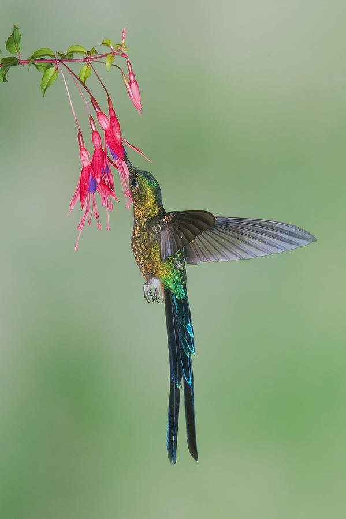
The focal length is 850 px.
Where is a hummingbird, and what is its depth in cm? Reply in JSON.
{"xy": [170, 273], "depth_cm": 52.6}
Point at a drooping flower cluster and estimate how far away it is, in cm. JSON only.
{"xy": [101, 158], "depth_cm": 46.1}
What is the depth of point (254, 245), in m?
0.510
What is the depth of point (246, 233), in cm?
51.0
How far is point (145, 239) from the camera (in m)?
0.508
